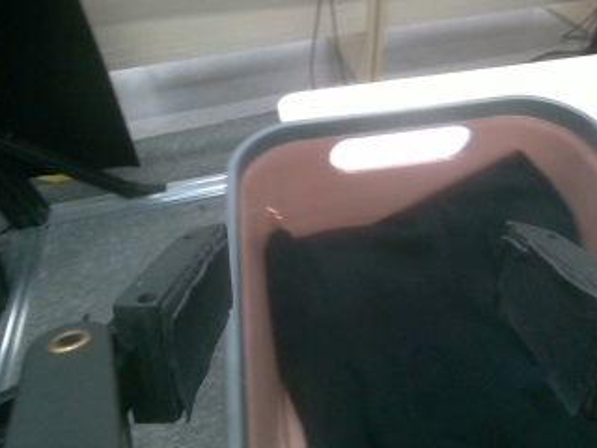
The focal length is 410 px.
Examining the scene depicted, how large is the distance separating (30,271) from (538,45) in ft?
6.97

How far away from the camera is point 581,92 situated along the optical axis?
411 millimetres

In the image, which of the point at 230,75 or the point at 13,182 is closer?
the point at 13,182

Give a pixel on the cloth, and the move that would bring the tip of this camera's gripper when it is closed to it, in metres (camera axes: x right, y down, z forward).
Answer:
(396, 316), offset (0.035, 0.042, 0.100)

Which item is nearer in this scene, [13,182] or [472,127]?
[472,127]

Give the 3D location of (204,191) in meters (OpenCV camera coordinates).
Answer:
(-0.286, -0.100, 1.260)

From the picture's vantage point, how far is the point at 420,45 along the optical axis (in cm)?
180.4

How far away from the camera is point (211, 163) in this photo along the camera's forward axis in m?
1.35

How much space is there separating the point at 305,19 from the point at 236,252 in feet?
4.38

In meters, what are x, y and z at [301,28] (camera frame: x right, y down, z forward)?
(0.011, -0.647, 1.341)

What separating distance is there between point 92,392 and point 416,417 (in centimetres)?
15.9

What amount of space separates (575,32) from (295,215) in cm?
223.3

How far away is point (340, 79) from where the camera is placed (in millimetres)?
1645

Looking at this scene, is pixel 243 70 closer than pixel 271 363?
No

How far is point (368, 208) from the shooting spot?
26.1 cm

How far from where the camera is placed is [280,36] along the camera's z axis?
4.410 ft

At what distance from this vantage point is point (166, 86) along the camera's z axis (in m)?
1.69

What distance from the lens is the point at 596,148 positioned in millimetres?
200
